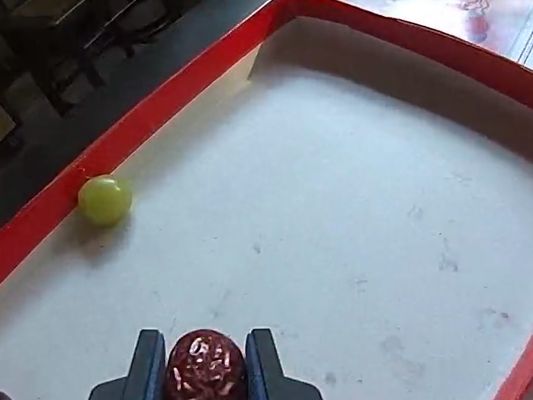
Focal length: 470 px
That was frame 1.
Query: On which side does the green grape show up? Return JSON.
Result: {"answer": "left"}
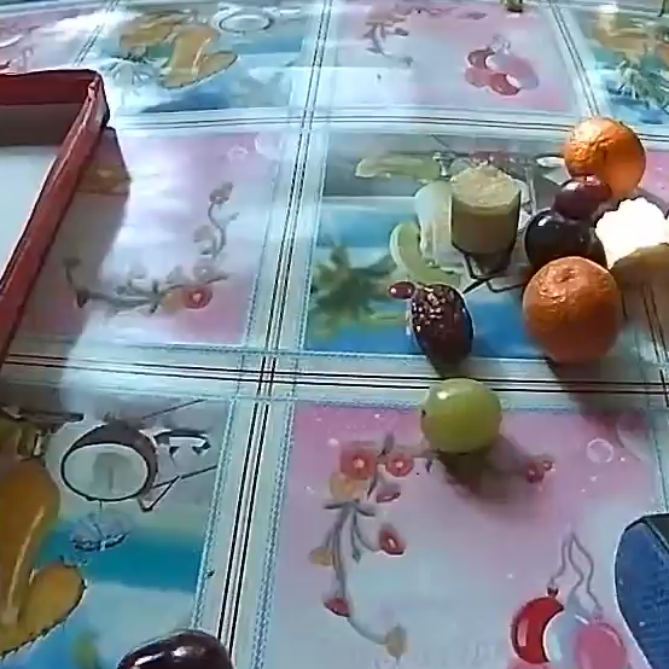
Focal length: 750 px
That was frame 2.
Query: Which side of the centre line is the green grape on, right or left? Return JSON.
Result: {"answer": "right"}
